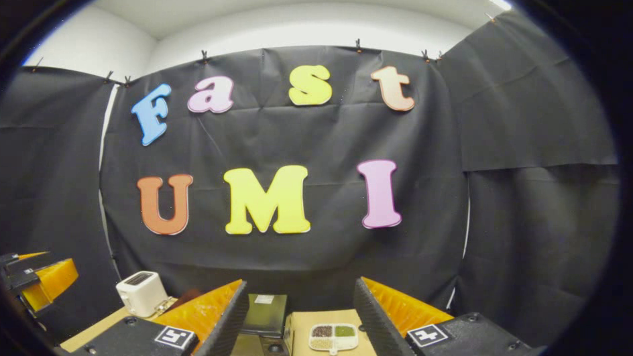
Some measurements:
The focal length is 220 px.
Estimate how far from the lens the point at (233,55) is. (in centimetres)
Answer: ~92.3 cm
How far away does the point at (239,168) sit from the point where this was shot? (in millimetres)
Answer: ~870 mm
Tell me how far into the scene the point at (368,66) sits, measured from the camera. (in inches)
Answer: ~37.9 in
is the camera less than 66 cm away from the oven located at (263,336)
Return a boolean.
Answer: true
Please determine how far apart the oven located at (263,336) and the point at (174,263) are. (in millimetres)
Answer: ~717 mm
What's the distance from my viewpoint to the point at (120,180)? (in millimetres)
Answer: ~803 mm
